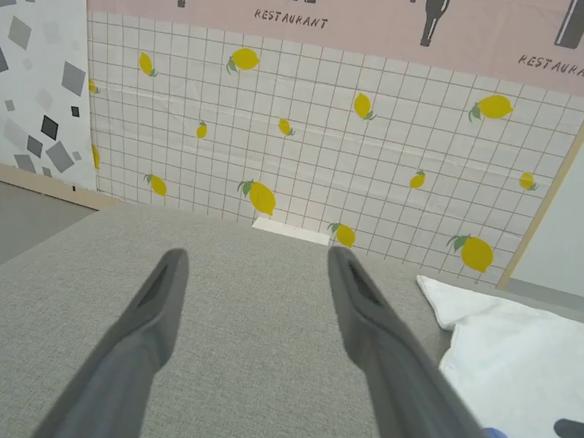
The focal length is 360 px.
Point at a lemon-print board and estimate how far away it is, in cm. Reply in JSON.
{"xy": [332, 127], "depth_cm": 93.3}
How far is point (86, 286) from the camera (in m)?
0.36
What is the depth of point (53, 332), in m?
0.30
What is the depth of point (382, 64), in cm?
83.9
